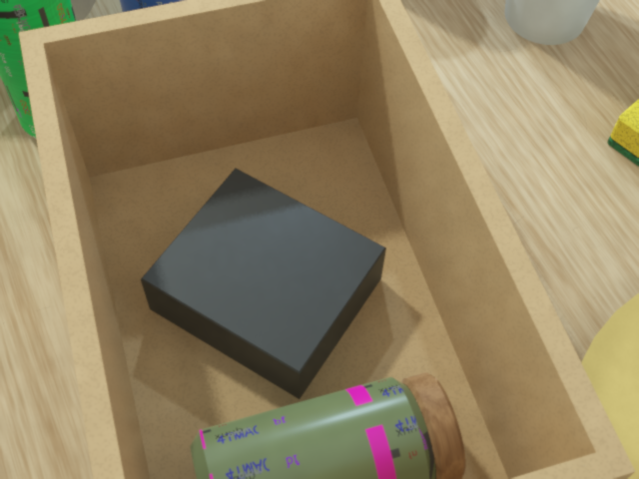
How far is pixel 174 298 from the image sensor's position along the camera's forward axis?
0.463 m

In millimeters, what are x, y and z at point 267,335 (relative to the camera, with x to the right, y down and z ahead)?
(-27, 50, 452)

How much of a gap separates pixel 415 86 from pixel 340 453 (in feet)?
0.614

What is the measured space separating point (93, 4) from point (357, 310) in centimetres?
31.3

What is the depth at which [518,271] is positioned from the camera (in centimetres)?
38.2

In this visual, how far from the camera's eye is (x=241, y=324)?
0.455 meters

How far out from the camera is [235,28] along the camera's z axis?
1.574ft

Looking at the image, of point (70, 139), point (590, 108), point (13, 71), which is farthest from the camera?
point (590, 108)

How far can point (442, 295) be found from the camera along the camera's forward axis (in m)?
0.487

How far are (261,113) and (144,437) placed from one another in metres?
0.211

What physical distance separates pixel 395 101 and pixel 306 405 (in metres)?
0.178

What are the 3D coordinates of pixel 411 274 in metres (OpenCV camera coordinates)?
(0.055, 0.021, 0.515)

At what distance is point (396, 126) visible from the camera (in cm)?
49.5

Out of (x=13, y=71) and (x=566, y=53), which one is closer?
(x=13, y=71)

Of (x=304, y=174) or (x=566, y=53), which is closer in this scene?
(x=304, y=174)

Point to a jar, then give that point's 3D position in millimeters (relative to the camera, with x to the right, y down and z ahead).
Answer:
(341, 437), at (10, 91, 399)

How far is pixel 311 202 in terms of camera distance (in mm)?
542

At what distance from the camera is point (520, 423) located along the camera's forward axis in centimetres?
41.5
